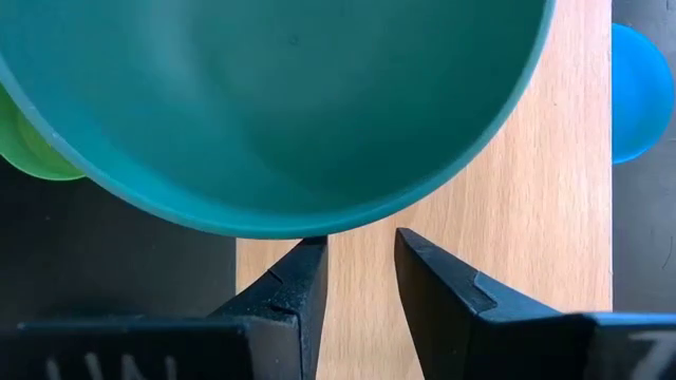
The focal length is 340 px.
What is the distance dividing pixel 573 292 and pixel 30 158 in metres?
0.410

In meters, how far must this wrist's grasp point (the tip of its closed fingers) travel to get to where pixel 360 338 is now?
0.087

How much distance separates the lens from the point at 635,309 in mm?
340

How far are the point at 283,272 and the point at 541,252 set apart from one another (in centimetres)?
16.5

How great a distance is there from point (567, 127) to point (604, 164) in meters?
0.029

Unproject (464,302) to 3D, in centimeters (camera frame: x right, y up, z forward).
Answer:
(2.3, -2.0, 6.3)

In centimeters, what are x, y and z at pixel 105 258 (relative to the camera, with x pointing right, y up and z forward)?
(-21.5, -6.2, 31.7)

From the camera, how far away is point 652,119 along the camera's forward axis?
0.983 feet

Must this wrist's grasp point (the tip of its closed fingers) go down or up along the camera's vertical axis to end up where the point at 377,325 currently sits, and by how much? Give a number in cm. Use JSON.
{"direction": "down", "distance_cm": 5.1}

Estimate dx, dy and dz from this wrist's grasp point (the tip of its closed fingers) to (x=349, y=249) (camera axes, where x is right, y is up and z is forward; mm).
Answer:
(-4, -12, 70)

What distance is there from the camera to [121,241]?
1.043ft

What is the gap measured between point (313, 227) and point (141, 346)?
0.186ft

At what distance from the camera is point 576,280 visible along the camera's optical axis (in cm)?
18.5

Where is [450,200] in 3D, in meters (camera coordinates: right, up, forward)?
(0.060, -0.005, 0.183)

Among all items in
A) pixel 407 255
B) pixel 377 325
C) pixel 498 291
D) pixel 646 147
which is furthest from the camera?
pixel 646 147

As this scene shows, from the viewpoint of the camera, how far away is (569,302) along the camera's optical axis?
0.607 feet

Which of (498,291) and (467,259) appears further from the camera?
(467,259)

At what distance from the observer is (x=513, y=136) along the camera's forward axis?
0.601 ft

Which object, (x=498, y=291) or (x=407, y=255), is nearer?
(x=498, y=291)

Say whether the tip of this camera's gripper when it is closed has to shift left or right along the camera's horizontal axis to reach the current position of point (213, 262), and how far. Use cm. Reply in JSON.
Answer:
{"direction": "left", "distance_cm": 12.5}

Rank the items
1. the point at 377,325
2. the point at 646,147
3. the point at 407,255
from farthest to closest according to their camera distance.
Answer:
the point at 646,147 > the point at 377,325 > the point at 407,255

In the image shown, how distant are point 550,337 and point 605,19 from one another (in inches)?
8.50

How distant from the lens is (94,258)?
1.039 ft

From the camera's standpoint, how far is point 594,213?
0.184 m

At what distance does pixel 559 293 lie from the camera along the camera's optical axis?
18.5cm

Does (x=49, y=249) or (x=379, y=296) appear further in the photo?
(x=49, y=249)

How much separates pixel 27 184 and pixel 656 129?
565mm
